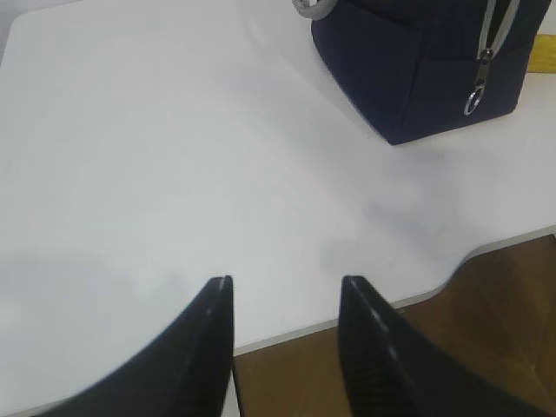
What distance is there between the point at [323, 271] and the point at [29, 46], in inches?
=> 21.6in.
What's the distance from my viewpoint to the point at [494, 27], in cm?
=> 35.1cm.
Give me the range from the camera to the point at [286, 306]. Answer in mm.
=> 350mm.
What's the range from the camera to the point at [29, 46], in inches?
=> 24.5in.
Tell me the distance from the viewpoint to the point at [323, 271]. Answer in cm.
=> 36.6cm.
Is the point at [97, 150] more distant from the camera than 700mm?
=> No.
